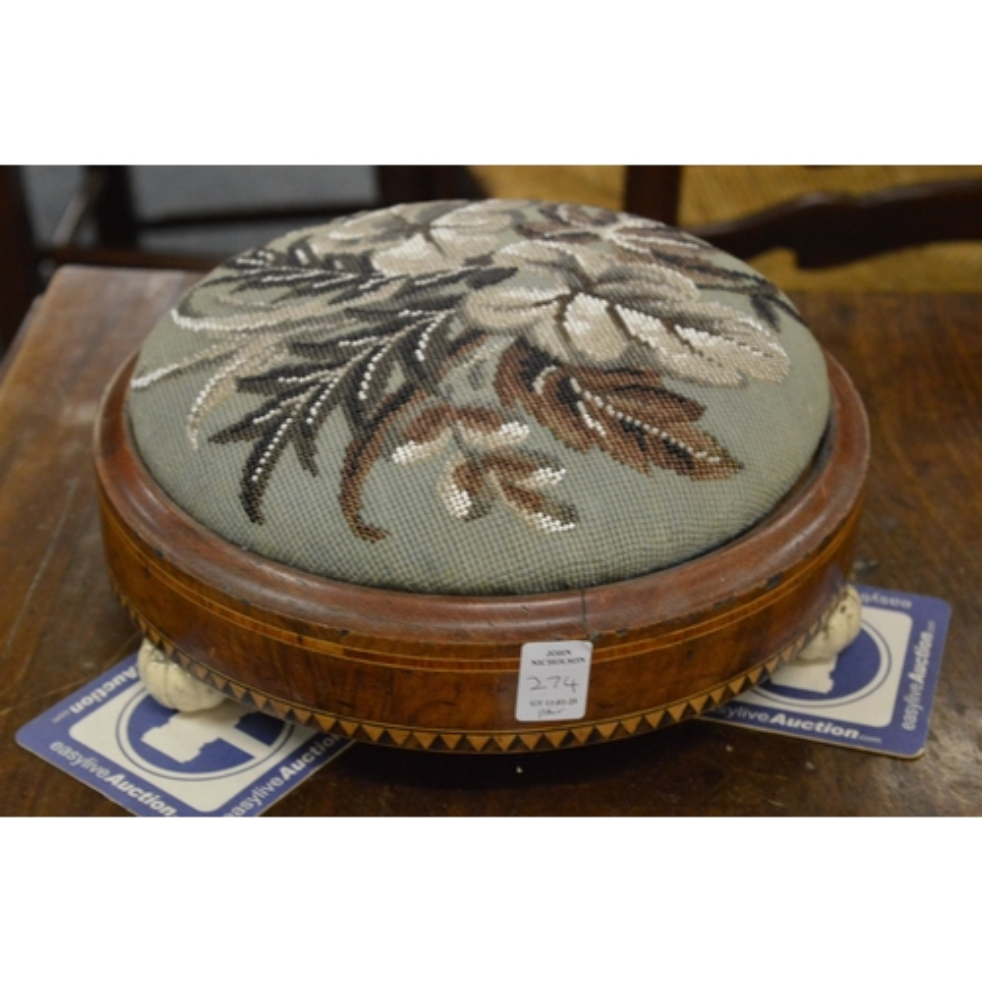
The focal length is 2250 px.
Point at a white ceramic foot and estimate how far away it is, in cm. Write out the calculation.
Position in the image: (173, 682)
Edge pixels: (138, 656), (213, 708)
Size in the image = √((213 - 138)² + (708 - 656)²) = 91 px
True size ≈ 3.9 cm
Depth = focal length × true size / size in the image = 2250 × 3.9 / 91 = 96.4 cm
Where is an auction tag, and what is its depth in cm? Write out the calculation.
Position in the image: (175, 749)
Edge pixels: (22, 729), (344, 749)
Size in the image = √((344 - 22)² + (749 - 729)²) = 323 px
True size ≈ 13.9 cm
Depth = focal length × true size / size in the image = 2250 × 13.9 / 323 = 96.8 cm
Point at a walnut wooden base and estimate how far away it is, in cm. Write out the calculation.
Position in the image: (480, 639)
Edge pixels: (138, 621), (833, 603)
Size in the image = √((833 - 138)² + (621 - 603)²) = 695 px
True size ≈ 27.7 cm
Depth = focal length × true size / size in the image = 2250 × 27.7 / 695 = 89.7 cm
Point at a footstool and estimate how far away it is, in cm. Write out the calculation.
Position in the image: (480, 478)
Edge pixels: (103, 490), (863, 472)
Size in the image = √((863 - 103)² + (490 - 472)²) = 760 px
True size ≈ 30.7 cm
Depth = focal length × true size / size in the image = 2250 × 30.7 / 760 = 90.9 cm
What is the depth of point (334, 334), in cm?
95.6
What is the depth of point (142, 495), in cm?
92.9
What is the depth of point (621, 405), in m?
0.913
